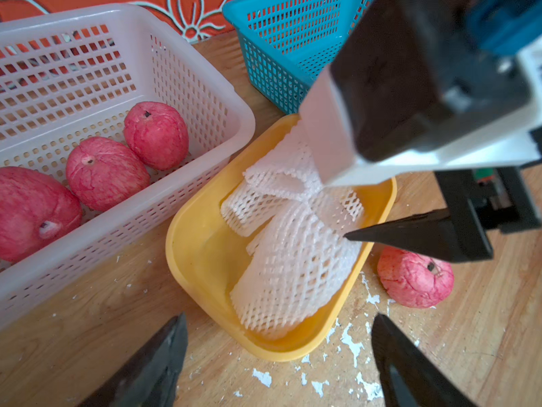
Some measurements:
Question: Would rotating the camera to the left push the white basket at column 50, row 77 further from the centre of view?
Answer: No.

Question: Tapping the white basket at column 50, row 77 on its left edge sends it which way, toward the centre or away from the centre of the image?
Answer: Toward the centre.

